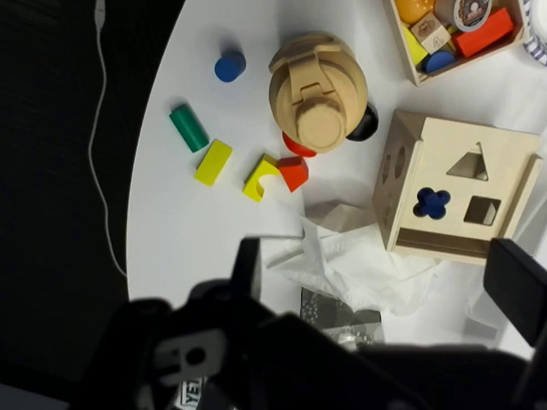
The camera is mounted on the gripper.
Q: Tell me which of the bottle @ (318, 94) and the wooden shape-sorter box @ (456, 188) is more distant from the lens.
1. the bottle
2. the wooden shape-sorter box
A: 2
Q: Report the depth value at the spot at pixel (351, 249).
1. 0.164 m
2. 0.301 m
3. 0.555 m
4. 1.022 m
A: 3
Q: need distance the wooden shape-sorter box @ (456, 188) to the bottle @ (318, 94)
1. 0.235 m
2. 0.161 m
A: 1
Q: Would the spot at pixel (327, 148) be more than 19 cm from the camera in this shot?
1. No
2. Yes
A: 2
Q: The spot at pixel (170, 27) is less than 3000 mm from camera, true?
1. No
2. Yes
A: 2
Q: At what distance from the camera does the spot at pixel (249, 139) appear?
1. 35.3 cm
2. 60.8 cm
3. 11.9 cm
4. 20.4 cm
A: 2
